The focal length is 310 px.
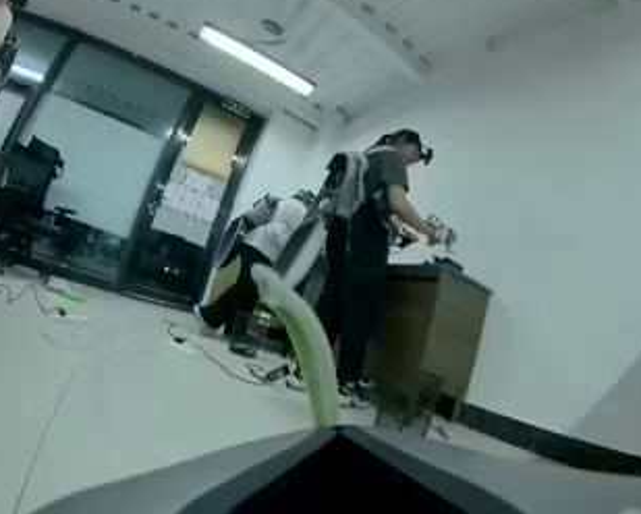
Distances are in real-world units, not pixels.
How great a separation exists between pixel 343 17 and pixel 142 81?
7.762 feet

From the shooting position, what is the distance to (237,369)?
1.469 meters

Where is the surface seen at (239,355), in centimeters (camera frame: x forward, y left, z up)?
(185.2, 50.4, -60.8)

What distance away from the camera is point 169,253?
10.594ft

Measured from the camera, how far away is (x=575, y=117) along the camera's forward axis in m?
1.448

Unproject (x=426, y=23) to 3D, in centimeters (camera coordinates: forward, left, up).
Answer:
(229.1, -88.8, 201.5)

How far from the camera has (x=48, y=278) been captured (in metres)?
1.903

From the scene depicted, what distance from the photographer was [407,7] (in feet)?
7.191

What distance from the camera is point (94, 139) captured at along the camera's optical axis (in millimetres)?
2838

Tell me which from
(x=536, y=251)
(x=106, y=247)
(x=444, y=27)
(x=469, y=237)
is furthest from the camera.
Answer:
(x=106, y=247)

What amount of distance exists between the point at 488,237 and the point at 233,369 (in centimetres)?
160.8

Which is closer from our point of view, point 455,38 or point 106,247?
point 455,38

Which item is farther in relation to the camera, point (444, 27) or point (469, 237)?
point (444, 27)

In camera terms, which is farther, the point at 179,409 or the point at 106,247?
the point at 106,247

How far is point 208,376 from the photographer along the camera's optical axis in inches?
48.18

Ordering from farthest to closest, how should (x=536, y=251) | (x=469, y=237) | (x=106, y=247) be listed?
(x=106, y=247)
(x=469, y=237)
(x=536, y=251)

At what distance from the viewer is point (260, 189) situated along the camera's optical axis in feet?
11.764

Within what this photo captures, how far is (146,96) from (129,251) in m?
1.779

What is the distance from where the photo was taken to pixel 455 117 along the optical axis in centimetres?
226.7

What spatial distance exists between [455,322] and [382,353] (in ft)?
1.269

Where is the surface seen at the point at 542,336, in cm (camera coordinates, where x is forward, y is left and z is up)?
(130.0, -108.0, -37.6)

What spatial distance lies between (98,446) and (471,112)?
271.3cm

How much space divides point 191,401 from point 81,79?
3.775m
